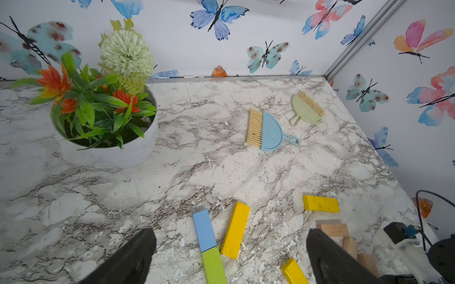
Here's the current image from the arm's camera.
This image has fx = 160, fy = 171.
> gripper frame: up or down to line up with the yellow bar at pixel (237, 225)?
down
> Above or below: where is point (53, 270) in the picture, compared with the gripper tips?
below
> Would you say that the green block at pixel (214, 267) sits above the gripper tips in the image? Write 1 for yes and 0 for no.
0
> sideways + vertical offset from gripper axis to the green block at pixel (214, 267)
26 millimetres left; 204 millimetres down
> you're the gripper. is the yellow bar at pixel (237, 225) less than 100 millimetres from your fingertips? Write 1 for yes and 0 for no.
0
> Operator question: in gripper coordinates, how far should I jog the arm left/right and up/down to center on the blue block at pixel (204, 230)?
45 millimetres left; 170 millimetres down
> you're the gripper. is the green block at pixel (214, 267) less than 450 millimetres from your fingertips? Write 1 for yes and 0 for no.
1
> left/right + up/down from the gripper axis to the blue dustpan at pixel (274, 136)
124 millimetres right; 94 millimetres down
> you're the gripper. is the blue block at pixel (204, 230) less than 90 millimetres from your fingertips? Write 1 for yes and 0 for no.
0
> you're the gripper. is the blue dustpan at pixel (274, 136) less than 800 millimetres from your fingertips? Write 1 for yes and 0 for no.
1
